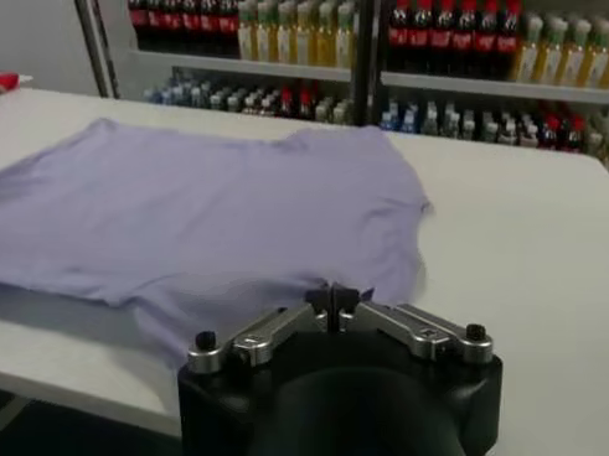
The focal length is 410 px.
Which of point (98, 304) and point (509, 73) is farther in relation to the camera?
point (509, 73)

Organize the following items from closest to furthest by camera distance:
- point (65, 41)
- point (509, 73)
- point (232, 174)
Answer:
point (232, 174), point (509, 73), point (65, 41)

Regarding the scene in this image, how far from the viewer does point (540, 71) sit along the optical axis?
1.28 metres

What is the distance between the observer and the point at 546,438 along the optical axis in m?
0.26

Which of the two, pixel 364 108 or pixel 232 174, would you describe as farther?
pixel 364 108

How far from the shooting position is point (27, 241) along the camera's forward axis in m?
0.45

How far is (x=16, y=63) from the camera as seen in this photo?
2.52 metres

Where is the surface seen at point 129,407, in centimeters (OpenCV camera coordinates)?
(-12.0, 12.4, 29.2)

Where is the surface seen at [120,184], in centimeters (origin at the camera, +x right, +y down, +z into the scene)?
(-24.1, -5.8, 56.6)

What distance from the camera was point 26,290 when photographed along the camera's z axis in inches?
15.59

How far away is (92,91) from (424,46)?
1969mm

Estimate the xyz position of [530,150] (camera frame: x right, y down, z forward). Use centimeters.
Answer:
(38.1, -13.1, 66.1)

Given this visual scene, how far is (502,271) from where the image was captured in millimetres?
400

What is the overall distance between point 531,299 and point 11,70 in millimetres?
3059

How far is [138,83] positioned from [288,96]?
0.64m

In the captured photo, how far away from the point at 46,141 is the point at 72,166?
0.12 m

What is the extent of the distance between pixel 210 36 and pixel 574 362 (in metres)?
1.58

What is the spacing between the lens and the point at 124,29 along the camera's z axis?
161.3cm

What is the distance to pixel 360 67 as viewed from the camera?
134.0cm

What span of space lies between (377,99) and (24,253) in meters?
1.25

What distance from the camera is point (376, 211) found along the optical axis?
19.25 inches

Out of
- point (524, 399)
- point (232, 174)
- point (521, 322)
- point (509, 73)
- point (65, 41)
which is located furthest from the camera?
point (65, 41)

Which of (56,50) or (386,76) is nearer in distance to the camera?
(386,76)
